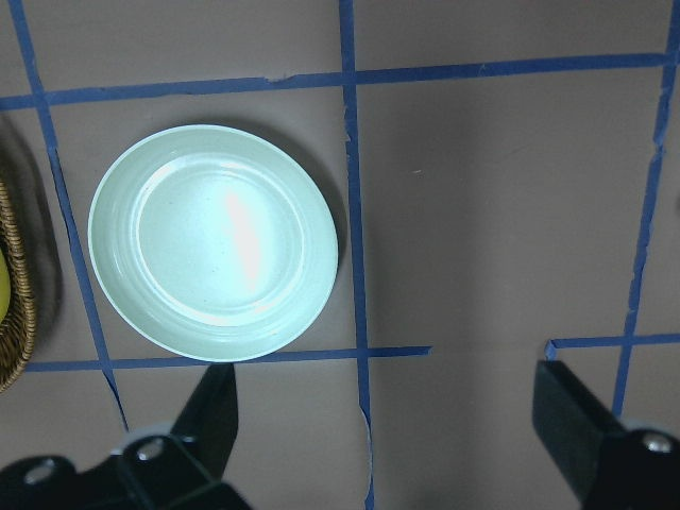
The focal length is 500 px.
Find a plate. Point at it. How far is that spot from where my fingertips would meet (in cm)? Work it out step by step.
Where the fingertips would meet: at (384, 374), depth ≈ 15.9 cm
Plate: at (214, 239), depth ≈ 41.0 cm
Forward = object depth − fingertip depth = 41.0 − 15.9 = 25.1 cm
Right of the fingertips ≈ -12.2 cm
Down from the fingertips ≈ -5.0 cm
Total distance = √(forward² + right² + down²) = √(25.1² + (-12.2)² + (-5.0)²) = 28.4 cm
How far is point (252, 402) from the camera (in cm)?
47.2
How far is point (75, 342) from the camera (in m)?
0.45
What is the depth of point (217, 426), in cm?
12.3
